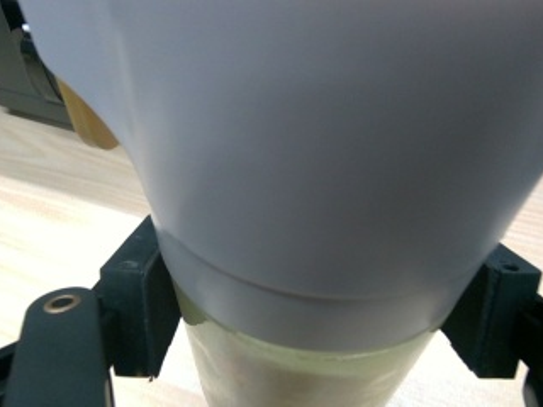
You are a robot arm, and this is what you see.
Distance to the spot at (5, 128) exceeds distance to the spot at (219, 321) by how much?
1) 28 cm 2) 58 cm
1
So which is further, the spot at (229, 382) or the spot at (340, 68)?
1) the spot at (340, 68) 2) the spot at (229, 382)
2
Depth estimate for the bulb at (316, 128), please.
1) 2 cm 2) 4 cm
2
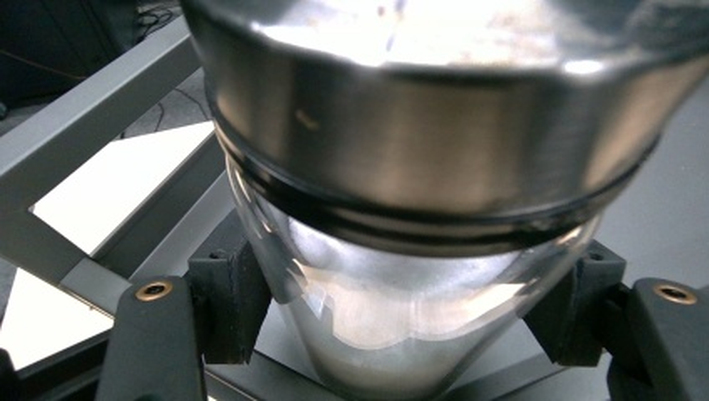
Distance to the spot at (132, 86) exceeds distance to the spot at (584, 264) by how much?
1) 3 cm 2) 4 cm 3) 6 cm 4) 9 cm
2
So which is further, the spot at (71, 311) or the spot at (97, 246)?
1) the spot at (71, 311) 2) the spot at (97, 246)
1
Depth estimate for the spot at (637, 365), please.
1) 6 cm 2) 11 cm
1
